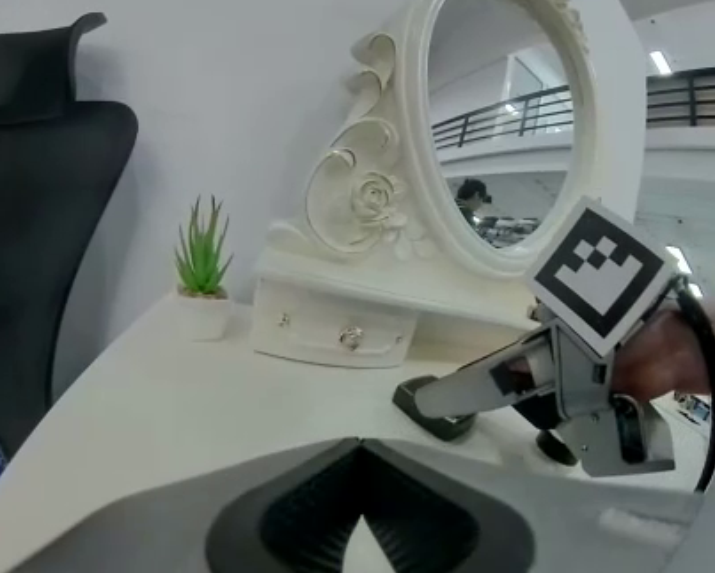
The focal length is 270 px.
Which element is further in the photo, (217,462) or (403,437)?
(403,437)

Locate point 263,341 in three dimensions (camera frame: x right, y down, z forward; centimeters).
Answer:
(-9.0, 5.2, 24.5)

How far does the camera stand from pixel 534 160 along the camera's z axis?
112.35 inches

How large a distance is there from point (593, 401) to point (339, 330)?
8.13 inches

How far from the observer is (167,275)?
0.368 m

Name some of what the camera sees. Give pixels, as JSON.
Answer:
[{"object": "ornate mirror", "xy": [502, 117]}]

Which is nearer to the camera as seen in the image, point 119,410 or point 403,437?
point 119,410

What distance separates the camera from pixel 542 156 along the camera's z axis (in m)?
2.742

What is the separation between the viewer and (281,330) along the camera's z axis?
0.799 ft

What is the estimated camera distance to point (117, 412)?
0.402ft

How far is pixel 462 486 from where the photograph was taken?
0.204ft

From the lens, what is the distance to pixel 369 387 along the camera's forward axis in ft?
0.810

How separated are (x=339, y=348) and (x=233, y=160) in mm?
313

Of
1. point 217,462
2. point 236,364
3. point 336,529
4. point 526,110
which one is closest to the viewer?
point 336,529

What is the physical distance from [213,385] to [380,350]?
167 millimetres

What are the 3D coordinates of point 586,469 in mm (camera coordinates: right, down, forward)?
(148, 114, 117)

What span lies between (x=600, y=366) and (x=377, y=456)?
0.123 meters

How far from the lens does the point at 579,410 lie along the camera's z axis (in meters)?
0.115
